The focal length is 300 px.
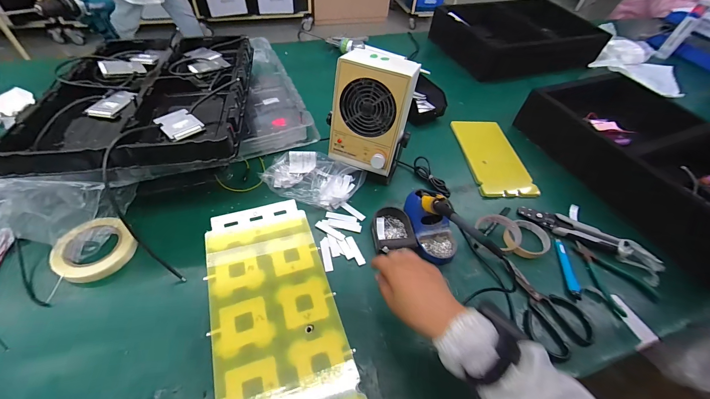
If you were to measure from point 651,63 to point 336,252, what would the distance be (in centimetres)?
130.5

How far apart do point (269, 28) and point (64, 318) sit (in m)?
2.53

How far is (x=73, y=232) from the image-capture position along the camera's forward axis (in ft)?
1.69

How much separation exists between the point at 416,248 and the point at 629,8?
1.93 metres

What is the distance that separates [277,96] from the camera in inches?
27.82

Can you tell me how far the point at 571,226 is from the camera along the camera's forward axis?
0.62 metres

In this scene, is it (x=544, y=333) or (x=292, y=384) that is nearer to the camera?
(x=292, y=384)

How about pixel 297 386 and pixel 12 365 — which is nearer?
pixel 297 386

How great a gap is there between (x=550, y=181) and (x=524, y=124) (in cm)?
17.7

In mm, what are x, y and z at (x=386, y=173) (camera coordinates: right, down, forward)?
(67, -55, 643)

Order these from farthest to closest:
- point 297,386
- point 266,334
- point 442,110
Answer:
point 442,110
point 266,334
point 297,386

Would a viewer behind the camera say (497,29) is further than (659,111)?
Yes

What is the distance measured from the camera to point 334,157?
2.128ft

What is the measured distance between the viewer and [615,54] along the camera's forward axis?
1.06 metres

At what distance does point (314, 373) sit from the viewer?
1.013ft

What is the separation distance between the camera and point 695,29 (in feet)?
3.30

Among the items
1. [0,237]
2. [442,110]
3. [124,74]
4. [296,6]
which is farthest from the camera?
[296,6]

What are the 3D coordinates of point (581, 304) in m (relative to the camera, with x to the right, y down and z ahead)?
(0.401, 0.186, 0.529)

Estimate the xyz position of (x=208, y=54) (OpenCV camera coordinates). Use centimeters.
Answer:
(-36.1, -35.7, 73.8)

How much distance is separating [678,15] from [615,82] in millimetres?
596

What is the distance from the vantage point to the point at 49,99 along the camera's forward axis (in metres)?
0.54

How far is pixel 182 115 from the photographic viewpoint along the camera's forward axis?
1.822ft

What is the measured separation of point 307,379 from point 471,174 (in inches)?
22.71
